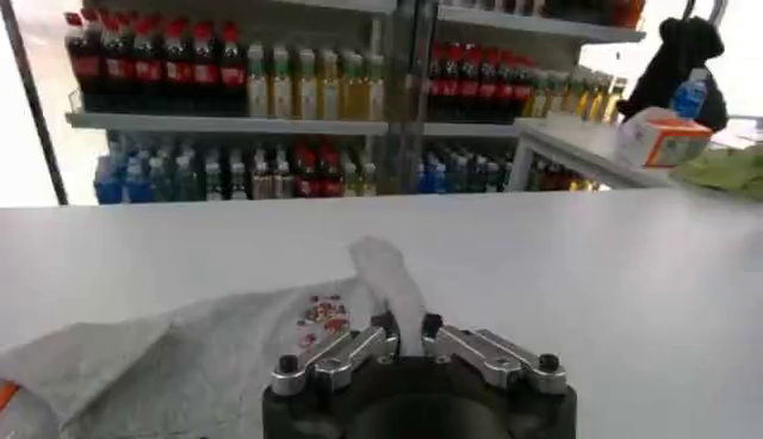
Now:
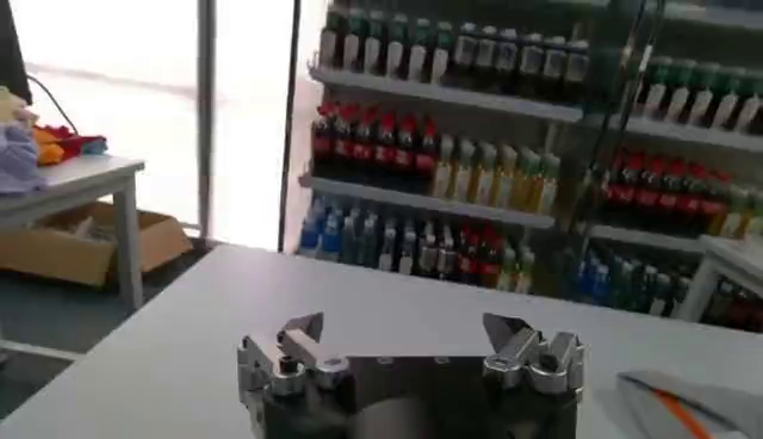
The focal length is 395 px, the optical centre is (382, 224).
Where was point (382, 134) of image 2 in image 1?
[169, 46]
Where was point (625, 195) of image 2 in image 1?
[449, 89]
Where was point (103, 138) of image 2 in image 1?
out of view
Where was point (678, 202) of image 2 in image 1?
[496, 90]
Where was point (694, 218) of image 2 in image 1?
[510, 104]
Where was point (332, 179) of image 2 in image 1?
[117, 112]
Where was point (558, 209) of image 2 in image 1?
[389, 112]
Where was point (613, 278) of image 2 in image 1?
[450, 174]
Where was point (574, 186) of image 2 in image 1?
[399, 86]
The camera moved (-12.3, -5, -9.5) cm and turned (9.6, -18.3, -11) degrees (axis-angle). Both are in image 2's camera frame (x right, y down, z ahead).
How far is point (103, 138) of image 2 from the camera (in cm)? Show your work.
Same point in image 1: out of view, so can't triangulate
Depth ≈ 107.0 cm
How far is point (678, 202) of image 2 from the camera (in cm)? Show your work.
Same point in image 1: (496, 90)
Lens distortion: small
With the camera's turn undone = (496, 90) rotated by (-9.6, 18.3, 11) degrees = (665, 184)
Shift in y = 184 − 202 = -18 px
Pixels from centre = 184 − 224 = -40 px
Depth = (focal length × move down − pixels from centre × move ahead) ÷ shift = (395 × (-5) − (-40) × (-9.5)) ÷ (-18) = (-1975 − 380) ÷ (-18) = -2355 ÷ (-18) = 130.8 cm
